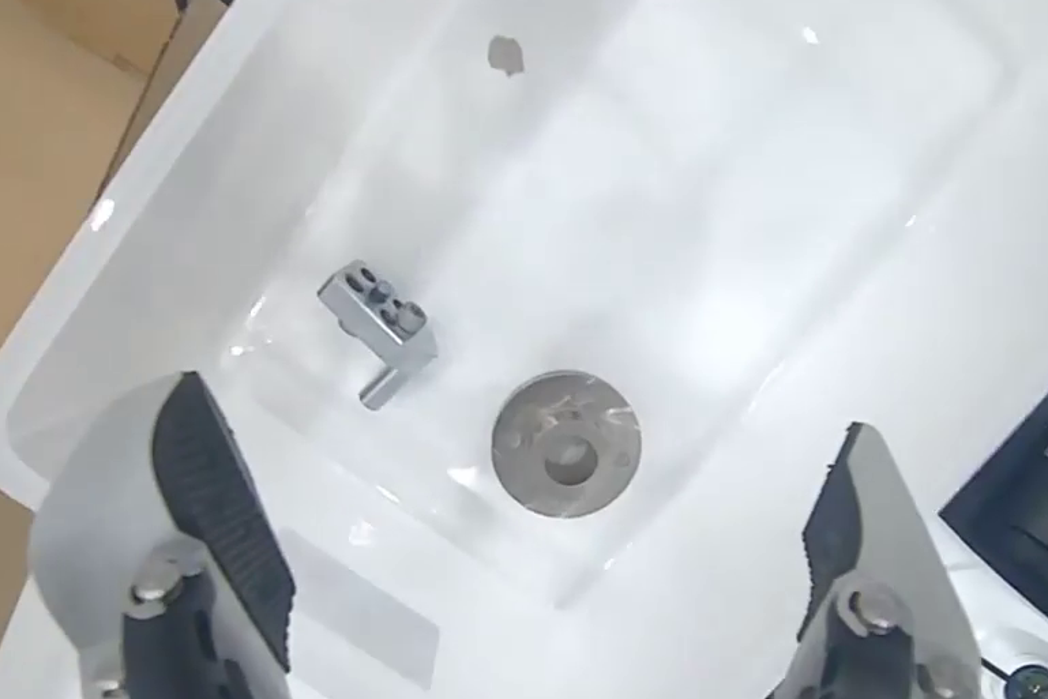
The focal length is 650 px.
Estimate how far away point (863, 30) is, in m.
0.222
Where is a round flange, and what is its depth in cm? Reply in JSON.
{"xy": [568, 466], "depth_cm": 24.1}
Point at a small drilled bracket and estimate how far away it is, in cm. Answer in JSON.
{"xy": [379, 326], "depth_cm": 22.1}
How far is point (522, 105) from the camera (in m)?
0.224
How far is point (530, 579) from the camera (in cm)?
26.7
